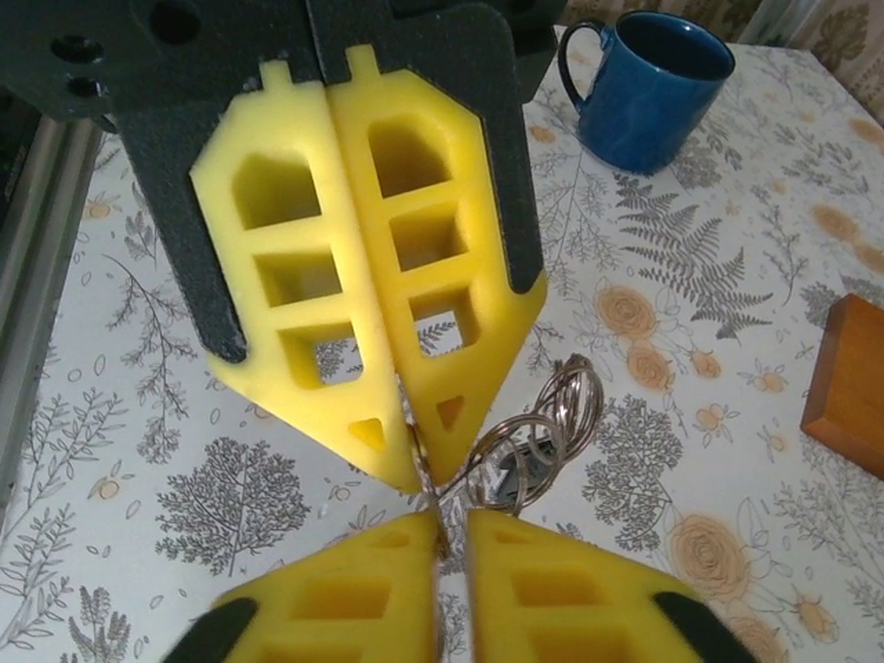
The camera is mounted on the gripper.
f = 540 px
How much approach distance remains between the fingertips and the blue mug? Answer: 32.9 cm
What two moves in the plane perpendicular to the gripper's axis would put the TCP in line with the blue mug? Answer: right by 13.6 cm and up by 6.6 cm
